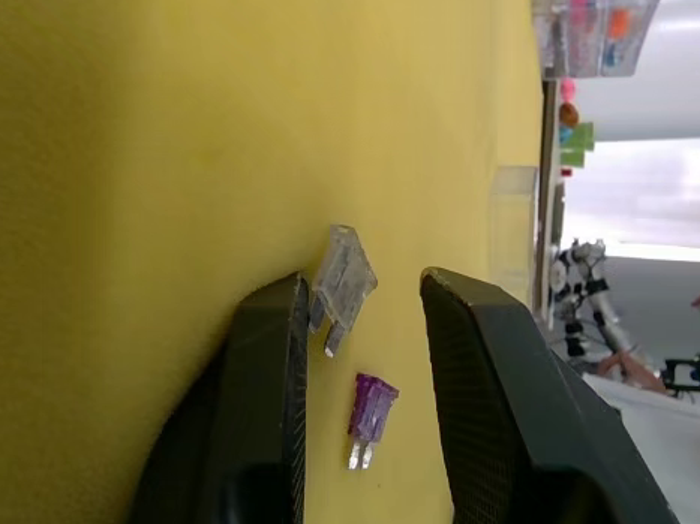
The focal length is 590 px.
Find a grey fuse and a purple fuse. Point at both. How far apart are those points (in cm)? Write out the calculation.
Grey fuse: pixel (345, 286), depth ≈ 10.1 cm
Purple fuse: pixel (370, 409), depth ≈ 12.4 cm
Gap in the image plane ≈ 2.8 cm
Depth gap = 12.4 - 10.1 = 2.3 cm
Total distance = √(gap in the image plane² + depth gap²) = √(2.8² + 2.3²) = 3.6 cm
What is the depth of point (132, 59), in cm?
6.2
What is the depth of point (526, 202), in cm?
29.1
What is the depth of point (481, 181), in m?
0.268
